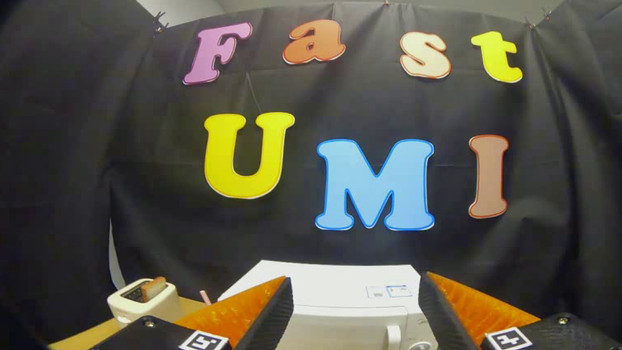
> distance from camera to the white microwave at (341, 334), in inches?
Approx. 14.7 inches
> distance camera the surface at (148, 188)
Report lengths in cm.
Approx. 84.2 centimetres
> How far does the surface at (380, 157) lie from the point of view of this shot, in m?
Approx. 0.748 metres
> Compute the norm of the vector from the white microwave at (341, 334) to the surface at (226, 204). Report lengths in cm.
Approx. 56.8 centimetres
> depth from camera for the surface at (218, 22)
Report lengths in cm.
Approx. 95.3 centimetres
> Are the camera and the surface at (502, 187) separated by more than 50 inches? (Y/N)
N
